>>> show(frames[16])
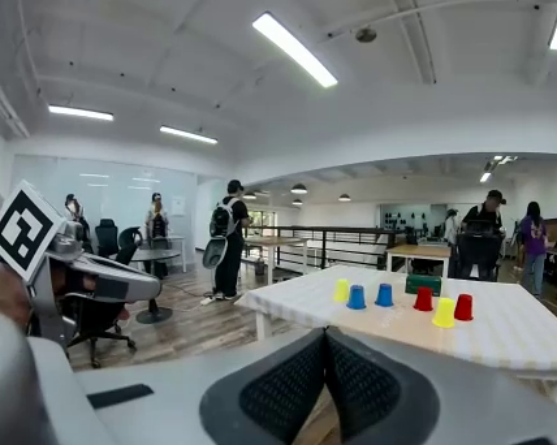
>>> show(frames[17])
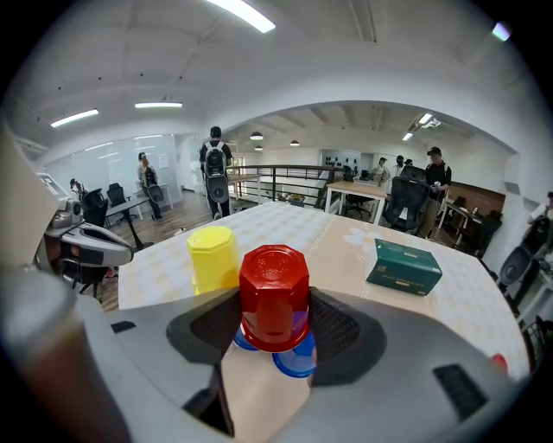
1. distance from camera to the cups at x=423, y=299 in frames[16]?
Estimated at 0.50 meters.
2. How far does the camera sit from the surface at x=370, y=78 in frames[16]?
Somewhere near 2.53 meters.
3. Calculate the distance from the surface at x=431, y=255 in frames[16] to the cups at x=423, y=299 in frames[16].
They're about 1.70 meters apart.
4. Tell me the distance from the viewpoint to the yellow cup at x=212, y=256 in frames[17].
I'd estimate 0.11 meters.
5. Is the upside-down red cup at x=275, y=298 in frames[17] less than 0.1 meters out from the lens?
yep
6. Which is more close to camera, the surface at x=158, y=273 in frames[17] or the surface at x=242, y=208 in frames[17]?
It's the surface at x=158, y=273 in frames[17].
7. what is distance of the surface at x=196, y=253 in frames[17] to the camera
Estimated at 0.11 meters.
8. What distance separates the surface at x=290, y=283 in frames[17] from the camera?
That's 0.07 meters.
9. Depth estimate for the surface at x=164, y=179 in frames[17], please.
3.15 meters.
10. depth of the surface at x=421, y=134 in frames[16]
Estimated at 2.13 meters.
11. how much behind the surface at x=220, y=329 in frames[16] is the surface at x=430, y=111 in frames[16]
0.28 meters, approximately.
